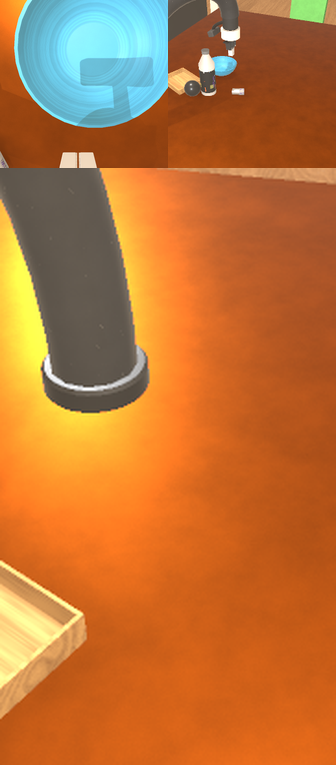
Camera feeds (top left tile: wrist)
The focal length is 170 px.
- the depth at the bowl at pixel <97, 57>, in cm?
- 19.1 cm.
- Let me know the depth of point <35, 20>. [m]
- 0.152 m.
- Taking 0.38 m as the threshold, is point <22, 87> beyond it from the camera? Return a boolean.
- False
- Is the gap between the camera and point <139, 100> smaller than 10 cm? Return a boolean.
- False
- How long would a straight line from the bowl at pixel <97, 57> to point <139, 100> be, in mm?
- 65 mm.
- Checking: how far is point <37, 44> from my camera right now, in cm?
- 16.6 cm.
